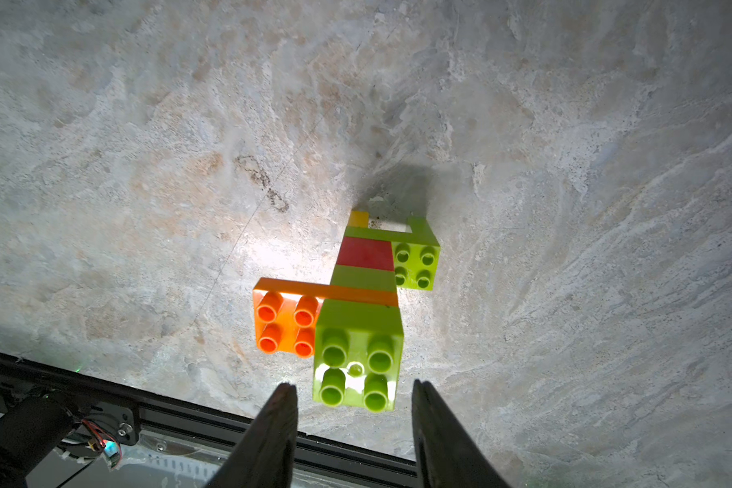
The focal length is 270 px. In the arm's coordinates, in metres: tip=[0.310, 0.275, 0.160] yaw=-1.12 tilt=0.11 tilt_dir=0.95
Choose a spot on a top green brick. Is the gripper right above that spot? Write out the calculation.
Top green brick: pixel (356, 363)
Going straight down, the gripper lands at: (352, 369)
Gap right in the image ≈ 0.001 m
Gap up in the image ≈ 0.003 m
Image right, in the arm's axes = (cos(yaw), sin(yaw)) = (cos(-1.12), sin(-1.12)) = (0.436, -0.900)
Image up, in the arm's axes = (-sin(yaw), cos(yaw)) = (0.900, 0.436)
Move = gap right × image right + gap up × image up = 0.001 × (0.436, -0.900) + 0.003 × (0.900, 0.436) = (0.003, 0.000) m
Target = tip + move = (0.310, 0.275) + (0.003, 0.000) = (0.313, 0.275) m
Distance to move = √(0.003² + 0.000²) = 0.003 m
Lined up (within 0.02 m)? 0.003 < 0.02, so yes
